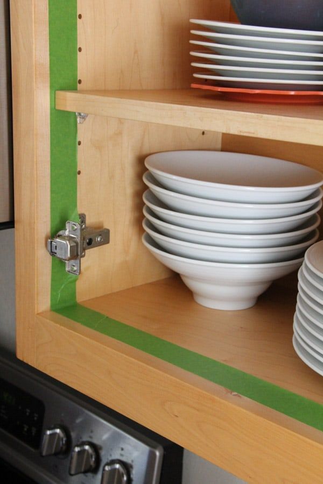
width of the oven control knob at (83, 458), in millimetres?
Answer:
46 millimetres
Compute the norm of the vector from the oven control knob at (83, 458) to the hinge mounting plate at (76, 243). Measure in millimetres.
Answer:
345 millimetres
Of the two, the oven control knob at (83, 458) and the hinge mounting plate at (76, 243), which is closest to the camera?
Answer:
the hinge mounting plate
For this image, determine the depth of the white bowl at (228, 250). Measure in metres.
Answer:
0.948 metres
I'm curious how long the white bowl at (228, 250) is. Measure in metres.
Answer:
0.161 metres
